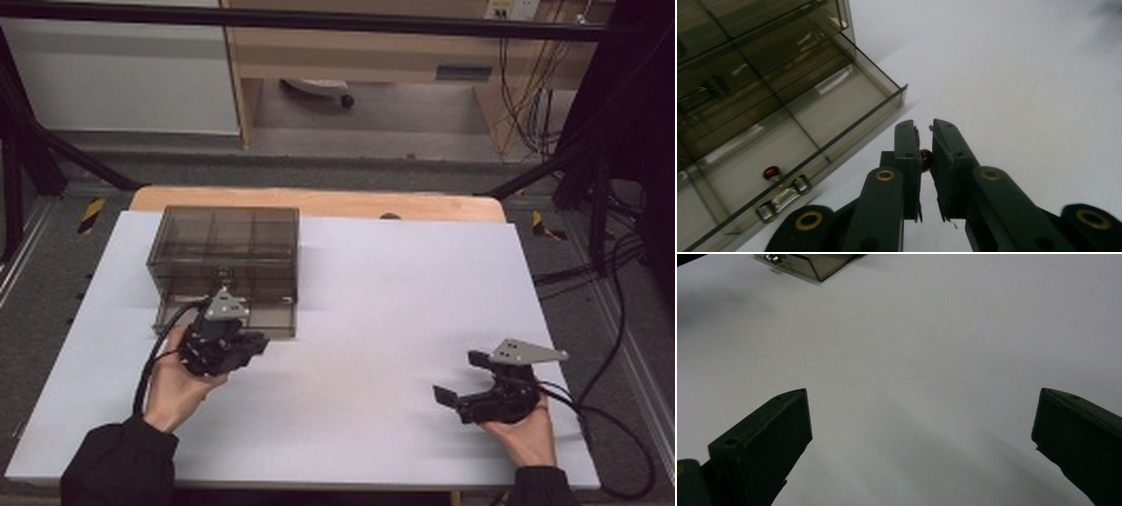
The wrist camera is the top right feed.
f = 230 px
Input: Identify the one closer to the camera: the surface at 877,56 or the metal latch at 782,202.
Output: The metal latch at 782,202.
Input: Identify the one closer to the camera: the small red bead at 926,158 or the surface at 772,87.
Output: The small red bead at 926,158.
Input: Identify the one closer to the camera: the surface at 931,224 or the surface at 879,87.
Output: The surface at 931,224.
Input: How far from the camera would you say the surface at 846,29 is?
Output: 18.4 cm.
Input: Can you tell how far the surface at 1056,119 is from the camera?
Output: 20.3 cm.
